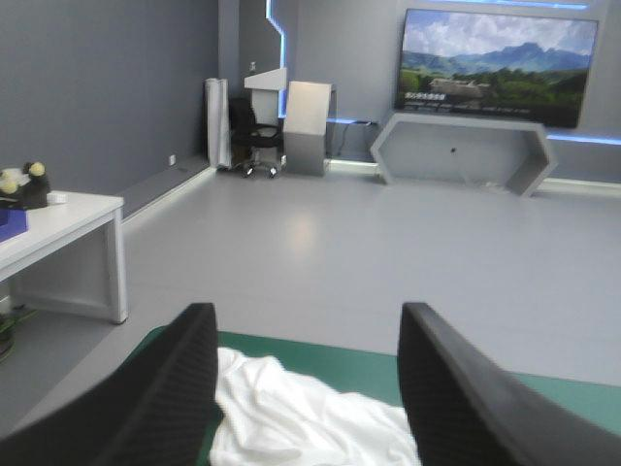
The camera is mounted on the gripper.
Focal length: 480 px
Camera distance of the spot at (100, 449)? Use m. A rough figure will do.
Roughly 0.06 m from the viewpoint.
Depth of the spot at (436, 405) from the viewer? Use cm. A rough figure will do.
Roughly 9 cm from the viewpoint.
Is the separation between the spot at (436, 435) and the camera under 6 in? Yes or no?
Yes
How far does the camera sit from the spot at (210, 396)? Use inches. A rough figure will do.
Estimated at 4 in.
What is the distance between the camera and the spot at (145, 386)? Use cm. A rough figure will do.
Its depth is about 8 cm.
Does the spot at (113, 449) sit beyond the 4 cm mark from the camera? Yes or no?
Yes
